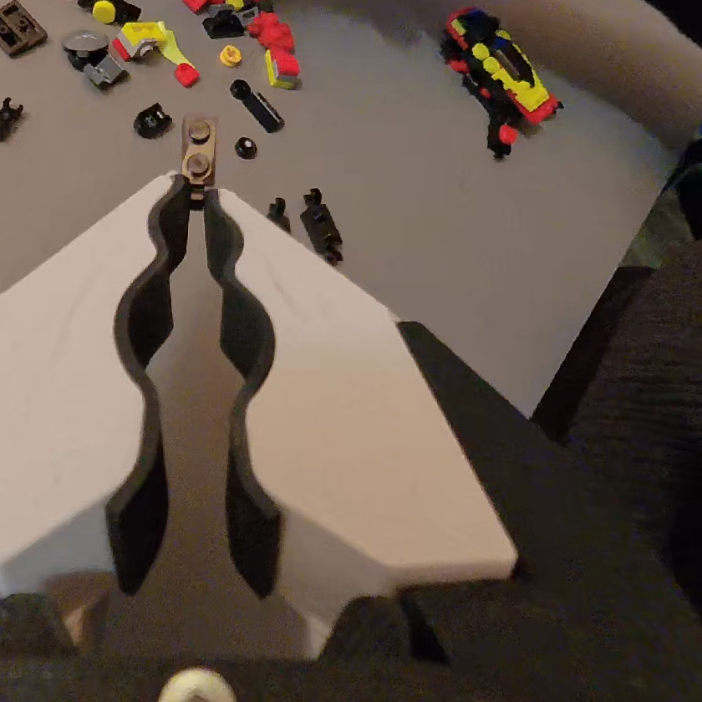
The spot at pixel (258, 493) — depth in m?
0.074m
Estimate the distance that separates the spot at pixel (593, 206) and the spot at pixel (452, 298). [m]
0.127m
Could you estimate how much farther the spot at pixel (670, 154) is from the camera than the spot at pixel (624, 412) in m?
0.159m
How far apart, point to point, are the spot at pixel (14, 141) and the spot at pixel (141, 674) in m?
0.175m
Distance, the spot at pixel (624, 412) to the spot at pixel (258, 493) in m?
0.220m
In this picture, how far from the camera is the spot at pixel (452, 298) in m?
0.275m
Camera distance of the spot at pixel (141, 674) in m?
0.055m
